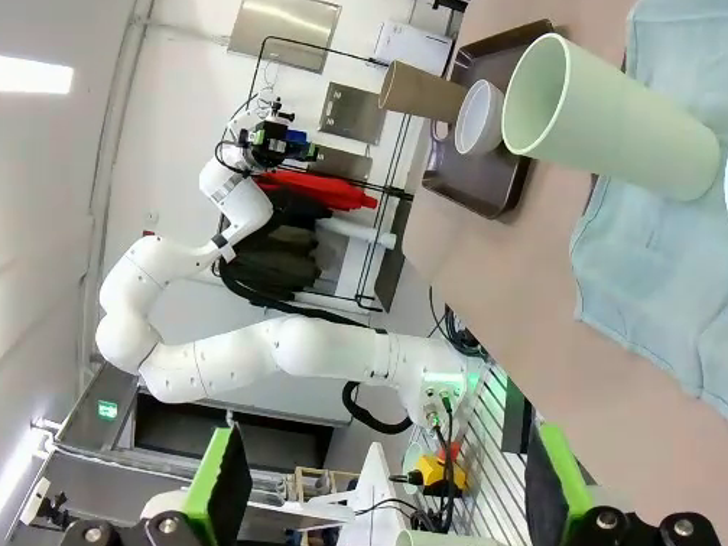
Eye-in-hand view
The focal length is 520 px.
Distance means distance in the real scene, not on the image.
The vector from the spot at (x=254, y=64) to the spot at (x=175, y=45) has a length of 68.3 cm.
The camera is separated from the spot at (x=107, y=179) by 388.4 cm.
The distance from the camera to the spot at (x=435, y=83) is 81.9 cm.
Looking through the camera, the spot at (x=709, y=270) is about 32.4 cm away.
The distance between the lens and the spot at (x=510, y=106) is 36.3 cm.
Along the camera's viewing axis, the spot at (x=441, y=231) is 93.1 cm out.
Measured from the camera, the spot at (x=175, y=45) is 379.8 cm away.
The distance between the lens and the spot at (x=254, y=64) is 395.5 cm.
